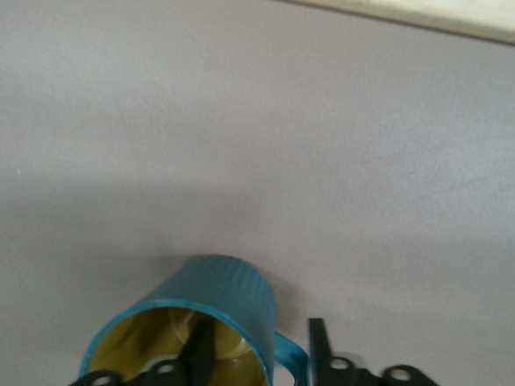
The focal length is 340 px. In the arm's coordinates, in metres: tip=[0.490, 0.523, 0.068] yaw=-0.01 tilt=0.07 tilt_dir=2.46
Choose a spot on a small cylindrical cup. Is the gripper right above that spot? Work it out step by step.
Small cylindrical cup: pixel (215, 288)
Spot straight below the gripper: (260, 335)
Offset right in the picture ≈ -0.022 m
Offset up in the picture ≈ 0.023 m
Picture right, in the arm's axes = (cos(yaw), sin(yaw)) = (cos(-0.01), sin(-0.01)) = (1.000, -0.010)
Picture up, in the arm's axes = (-sin(yaw), cos(yaw)) = (0.010, 1.000)
Move = offset right × picture right + offset up × picture up = -0.022 × (1.000, -0.010) + 0.023 × (0.010, 1.000) = (-0.022, 0.023) m
New position = tip + move = (0.490, 0.523) + (-0.022, 0.023) = (0.468, 0.546) m
Length of the move = √((-0.022)² + 0.023²) = 0.032 m
Lined up (within 0.02 m)? 0.032 ≥ 0.02, so no
